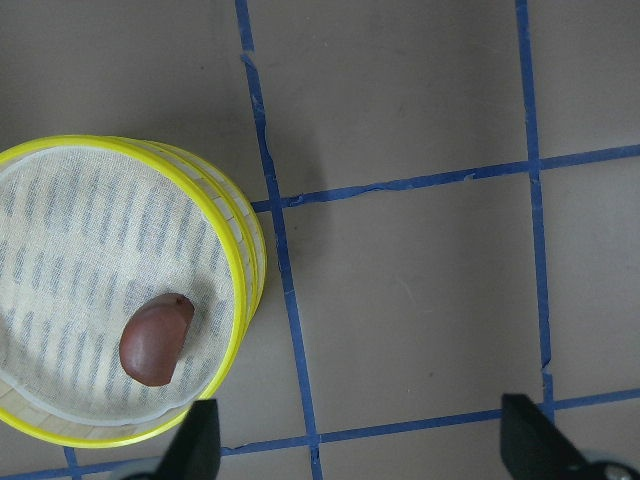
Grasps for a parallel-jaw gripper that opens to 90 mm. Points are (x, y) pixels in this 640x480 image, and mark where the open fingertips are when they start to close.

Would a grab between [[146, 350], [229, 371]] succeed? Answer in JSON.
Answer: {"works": false, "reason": "finger_hits_object"}

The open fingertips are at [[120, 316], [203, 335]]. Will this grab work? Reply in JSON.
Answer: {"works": true}

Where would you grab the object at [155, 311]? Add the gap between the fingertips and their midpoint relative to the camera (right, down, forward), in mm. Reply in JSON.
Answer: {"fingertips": [[118, 320], [202, 344]], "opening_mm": 63, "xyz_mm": [-118, 68, 342]}

